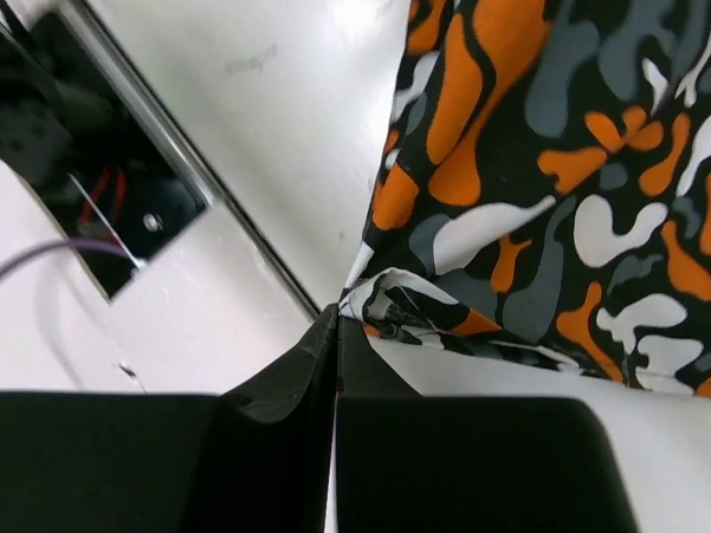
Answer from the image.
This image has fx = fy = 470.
Operator: the depth at pixel (x=84, y=374)?
Robot: ~384 mm.
Operator: Pixel (x=616, y=317): more than 500 mm from the lens or not? Answer yes or no.
Robot: No.
Operator: What is the distance between the camera and pixel (x=1, y=110)?
Robot: ~234 mm.
Operator: Find the depth of pixel (x=338, y=171).
Robot: ~323 mm.
Operator: From the camera, how far is pixel (x=179, y=125)?
Robot: ~345 mm.
Operator: Tell me the distance between pixel (x=179, y=125) and pixel (x=84, y=374).
Robot: ~219 mm.
Operator: If I'm looking through this camera, how far away is pixel (x=159, y=79)?
Robot: ~344 mm.
